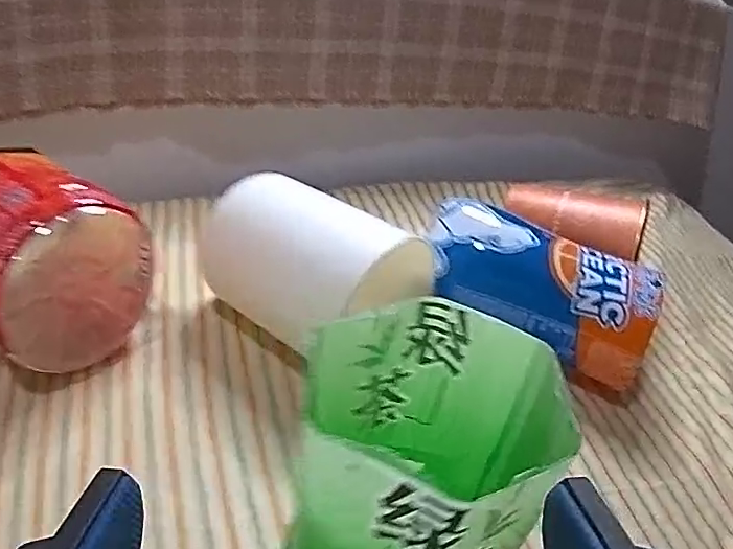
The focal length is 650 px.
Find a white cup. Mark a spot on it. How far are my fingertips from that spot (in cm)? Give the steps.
Where the fingertips would meet: at (335, 484), depth ≈ 13.1 cm
White cup: at (290, 255), depth ≈ 27.9 cm
Forward = object depth - fingertip depth = 27.9 - 13.1 = 14.8 cm
Right of the fingertips ≈ -2.0 cm
Down from the fingertips ≈ -6.1 cm
Distance = √(forward² + right² + down²) = √(14.8² + (-2.0)² + (-6.1)²) = 16.1 cm
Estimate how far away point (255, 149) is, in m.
0.452
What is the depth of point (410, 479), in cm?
11.7
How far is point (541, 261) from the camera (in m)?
0.304
